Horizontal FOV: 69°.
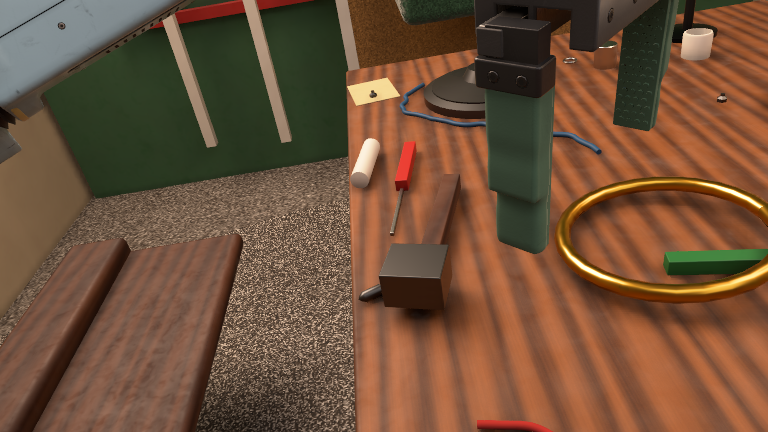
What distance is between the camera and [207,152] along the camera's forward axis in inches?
120.92

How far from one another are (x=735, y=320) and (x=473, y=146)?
26.18 inches

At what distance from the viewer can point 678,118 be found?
4.062 feet

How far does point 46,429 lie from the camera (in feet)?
3.708

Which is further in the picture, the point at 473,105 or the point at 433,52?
the point at 433,52

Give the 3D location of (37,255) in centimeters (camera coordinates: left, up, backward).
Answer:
(162.1, -18.5, -263.5)

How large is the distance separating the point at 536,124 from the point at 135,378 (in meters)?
1.236

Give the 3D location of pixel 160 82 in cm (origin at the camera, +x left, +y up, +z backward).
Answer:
(113.2, 67.6, -285.4)

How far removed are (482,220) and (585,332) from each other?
315 millimetres

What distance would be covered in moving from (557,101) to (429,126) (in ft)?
1.078

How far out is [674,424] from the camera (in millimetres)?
626

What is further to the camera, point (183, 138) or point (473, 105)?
point (183, 138)

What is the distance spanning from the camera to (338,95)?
2.951m

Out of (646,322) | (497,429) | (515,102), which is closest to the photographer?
(515,102)

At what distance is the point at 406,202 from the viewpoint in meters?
1.114

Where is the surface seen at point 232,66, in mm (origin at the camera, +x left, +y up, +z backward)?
(763, 752, -2835)

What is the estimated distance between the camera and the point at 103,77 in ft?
9.259

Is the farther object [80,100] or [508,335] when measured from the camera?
[80,100]

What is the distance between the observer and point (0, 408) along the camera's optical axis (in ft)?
3.703

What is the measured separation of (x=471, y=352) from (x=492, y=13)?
621 mm

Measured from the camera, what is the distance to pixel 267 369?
186.6 centimetres

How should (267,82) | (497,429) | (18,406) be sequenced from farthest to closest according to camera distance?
(267,82) → (18,406) → (497,429)

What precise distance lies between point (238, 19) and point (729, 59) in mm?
2102
